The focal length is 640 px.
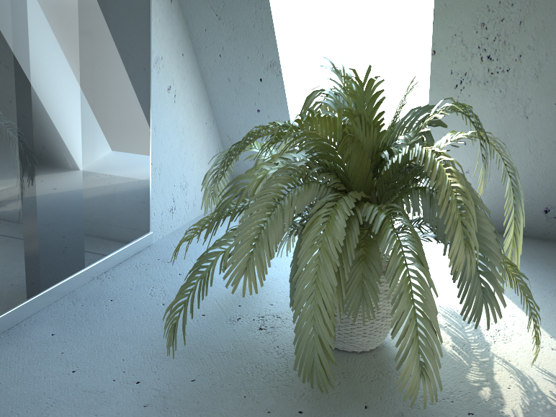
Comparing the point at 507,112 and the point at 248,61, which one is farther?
the point at 248,61

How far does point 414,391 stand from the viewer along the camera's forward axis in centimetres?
150

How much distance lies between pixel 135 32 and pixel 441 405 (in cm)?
174

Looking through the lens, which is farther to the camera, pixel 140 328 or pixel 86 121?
pixel 86 121

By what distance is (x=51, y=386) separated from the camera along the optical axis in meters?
1.73

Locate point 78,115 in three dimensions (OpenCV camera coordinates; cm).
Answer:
(-69, -32, 221)

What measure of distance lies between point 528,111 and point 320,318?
1.60m

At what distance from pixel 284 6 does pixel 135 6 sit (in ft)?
2.26

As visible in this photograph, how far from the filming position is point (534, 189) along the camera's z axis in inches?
119

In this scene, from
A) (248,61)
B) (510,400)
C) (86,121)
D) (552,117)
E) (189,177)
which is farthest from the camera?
(189,177)

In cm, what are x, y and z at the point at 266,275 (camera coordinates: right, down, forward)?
(-5, 27, 259)

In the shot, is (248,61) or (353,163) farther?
(248,61)

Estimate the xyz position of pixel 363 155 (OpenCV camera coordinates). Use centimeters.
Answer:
(24, -15, 182)

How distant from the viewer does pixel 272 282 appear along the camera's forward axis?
2518 millimetres

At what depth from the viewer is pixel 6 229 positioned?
1.95m

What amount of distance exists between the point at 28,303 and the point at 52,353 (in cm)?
28

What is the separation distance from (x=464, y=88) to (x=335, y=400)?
5.00 feet

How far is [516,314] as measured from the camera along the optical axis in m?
2.37

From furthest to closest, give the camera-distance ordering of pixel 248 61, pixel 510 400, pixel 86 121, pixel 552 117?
1. pixel 248 61
2. pixel 552 117
3. pixel 86 121
4. pixel 510 400

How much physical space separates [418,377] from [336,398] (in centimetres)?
33

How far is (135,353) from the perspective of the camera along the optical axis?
1.93 m

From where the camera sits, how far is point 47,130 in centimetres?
207

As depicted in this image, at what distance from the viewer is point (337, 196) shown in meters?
1.85
